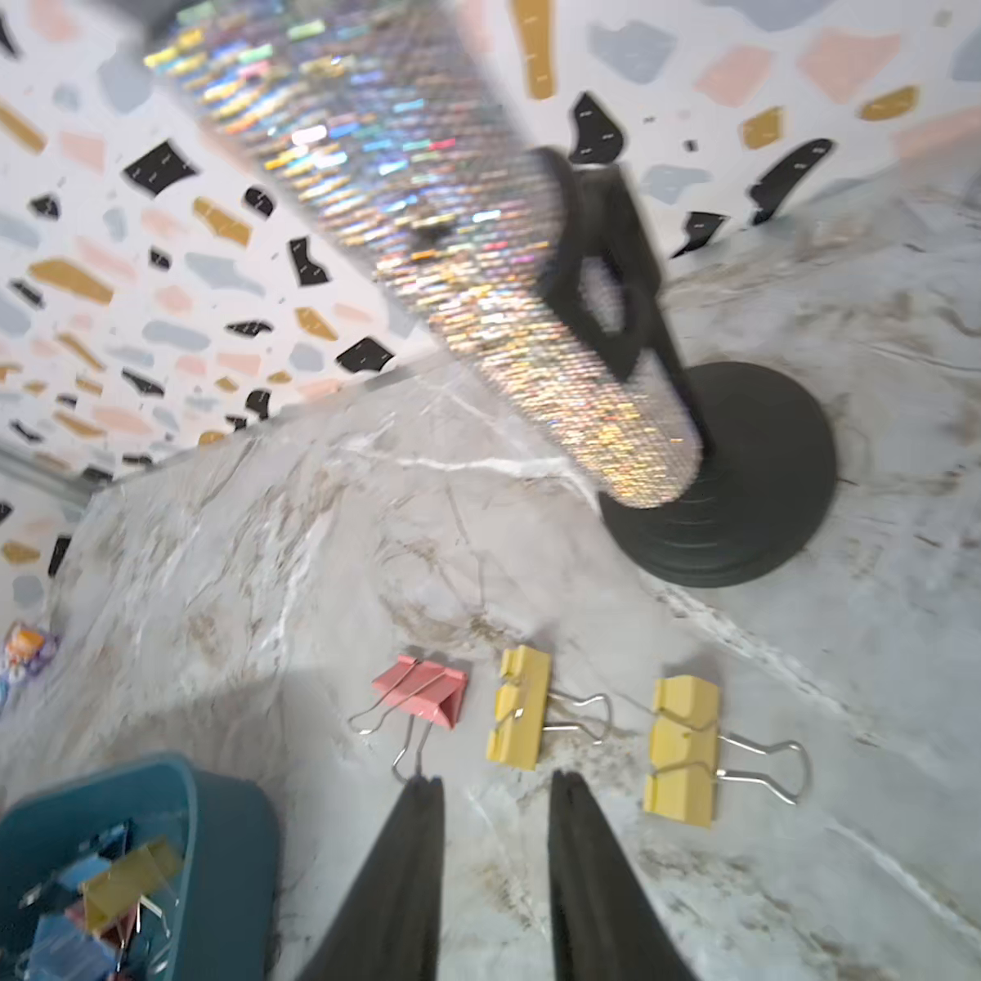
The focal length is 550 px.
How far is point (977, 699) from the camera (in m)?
0.192
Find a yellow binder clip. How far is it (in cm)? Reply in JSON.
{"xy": [684, 737], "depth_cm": 21.6}
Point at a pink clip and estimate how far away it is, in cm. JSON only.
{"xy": [418, 686], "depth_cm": 30.1}
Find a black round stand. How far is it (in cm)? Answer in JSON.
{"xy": [745, 519], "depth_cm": 24.3}
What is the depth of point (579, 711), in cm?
26.5
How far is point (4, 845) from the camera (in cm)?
37.6
